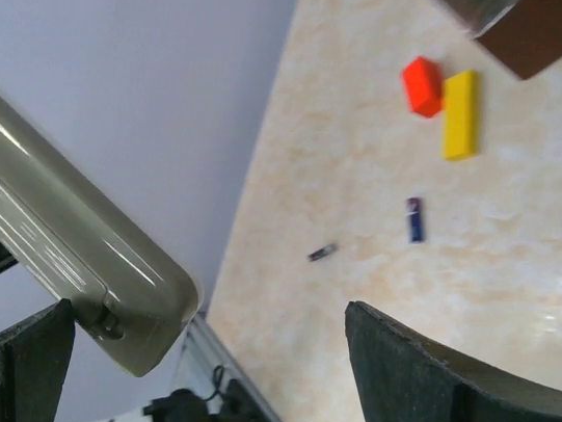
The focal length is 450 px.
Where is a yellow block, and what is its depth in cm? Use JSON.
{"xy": [461, 85], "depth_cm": 38.6}
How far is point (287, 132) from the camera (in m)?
0.666
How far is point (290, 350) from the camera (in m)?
0.568
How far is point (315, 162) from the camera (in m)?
0.590
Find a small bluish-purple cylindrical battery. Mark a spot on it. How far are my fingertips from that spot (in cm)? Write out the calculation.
Where the fingertips would meet: pixel (209, 309), depth ≈ 14.9 cm
Small bluish-purple cylindrical battery: pixel (415, 205), depth ≈ 42.1 cm
Forward = object depth − fingertip depth = 42.1 − 14.9 = 27.2 cm
Right of the fingertips ≈ 18.6 cm
Down from the fingertips ≈ -6.0 cm
Distance = √(forward² + right² + down²) = √(27.2² + 18.6² + (-6.0)²) = 33.5 cm
